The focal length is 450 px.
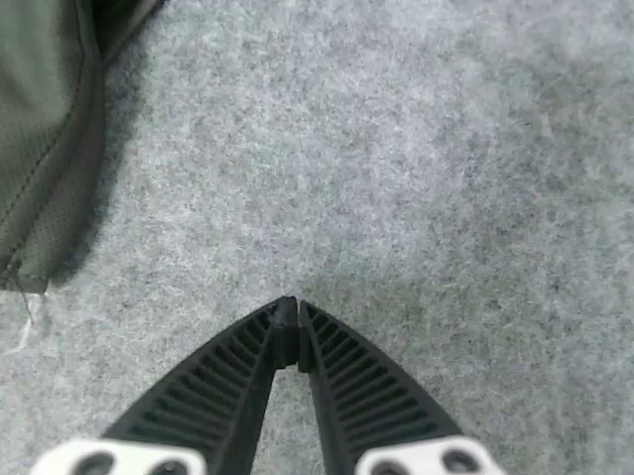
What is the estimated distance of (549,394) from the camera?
13.3 centimetres

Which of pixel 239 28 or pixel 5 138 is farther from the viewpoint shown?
pixel 239 28

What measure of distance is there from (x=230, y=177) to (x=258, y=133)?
1.7 cm

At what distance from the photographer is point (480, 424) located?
0.133 m

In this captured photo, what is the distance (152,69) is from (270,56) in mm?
38

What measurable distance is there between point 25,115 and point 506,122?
141 millimetres

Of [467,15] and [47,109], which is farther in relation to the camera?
[467,15]

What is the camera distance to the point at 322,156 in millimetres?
142

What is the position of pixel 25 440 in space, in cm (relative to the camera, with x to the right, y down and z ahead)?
(-8.7, 6.1, 13.5)

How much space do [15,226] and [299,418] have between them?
0.096 meters

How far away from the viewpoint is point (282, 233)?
140 mm

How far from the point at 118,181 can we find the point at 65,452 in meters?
0.091

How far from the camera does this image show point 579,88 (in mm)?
142

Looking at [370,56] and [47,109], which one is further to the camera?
[370,56]

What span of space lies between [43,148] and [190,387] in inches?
3.09

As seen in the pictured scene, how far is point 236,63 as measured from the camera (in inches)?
5.73

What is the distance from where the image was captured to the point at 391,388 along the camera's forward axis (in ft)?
0.304

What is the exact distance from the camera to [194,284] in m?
0.139

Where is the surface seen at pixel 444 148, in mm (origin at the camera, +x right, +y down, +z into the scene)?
(41, -28, 141)

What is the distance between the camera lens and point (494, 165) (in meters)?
0.140

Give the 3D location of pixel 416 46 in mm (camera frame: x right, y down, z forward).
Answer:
(32, -62, 145)
